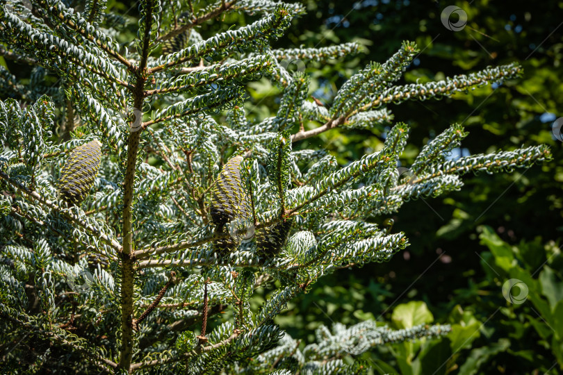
<question>What gripper opening do I need for the young fir cone near [229, 203]? A rough figure will do.</question>
<answer>25 millimetres.</answer>
<question>depth from camera for the young fir cone near [229, 203]
A rough figure will do.</question>
<answer>342 millimetres.</answer>
<question>Work out how far the fir tree branch near [189, 353] is from the young fir cone near [229, 203]. A rough figure will do.</question>
<answer>111 millimetres.</answer>
<question>How long is the young fir cone near [229, 203], measured along its longest visible side? A rough figure will do.</question>
<answer>61 millimetres.</answer>
